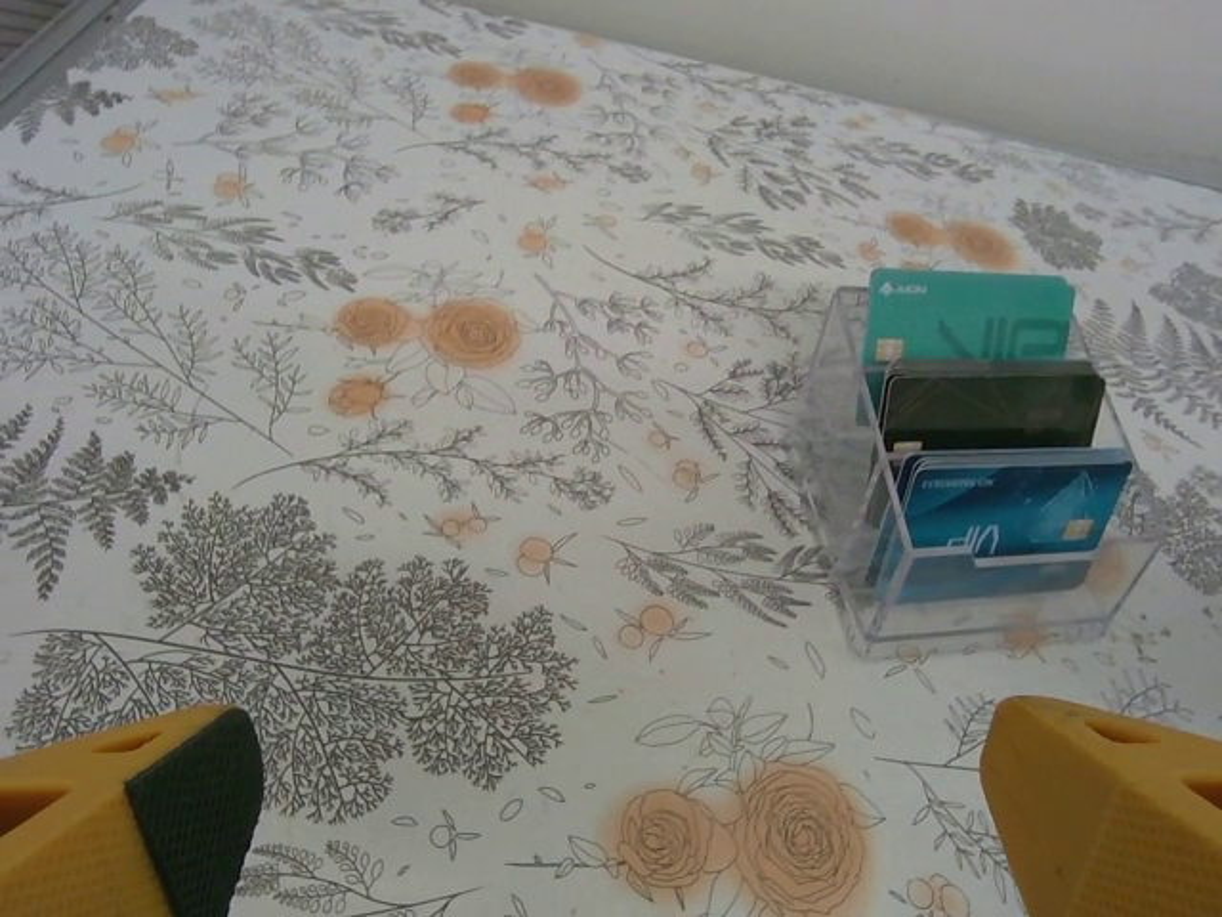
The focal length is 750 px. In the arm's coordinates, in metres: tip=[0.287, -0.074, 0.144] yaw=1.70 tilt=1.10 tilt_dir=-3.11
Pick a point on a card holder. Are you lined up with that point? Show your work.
Card holder: at (1020, 600)
Spot straight below the gripper: (523, 892)
Gap right in the picture ~ 0.178 m
Gap up in the picture ~ 0.098 m
Picture right, in the arm's axes = (cos(yaw), sin(yaw)) = (cos(1.70), sin(1.70)) = (-0.129, 0.992)
Picture up, in the arm's axes = (-sin(yaw), cos(yaw)) = (-0.992, -0.129)
Move = gap right * picture right + gap up * picture up = 0.178 * (-0.129, 0.992) + 0.098 * (-0.992, -0.129) = (-0.120, 0.164) m
Goal = tip + move = (0.287, -0.074) + (-0.120, 0.164) = (0.167, 0.090) m
Length of the move = sqrt((-0.120)**2 + 0.164**2) = 0.203 m
Lined up (within 0.02 m)? 0.203 >= 0.02, so no
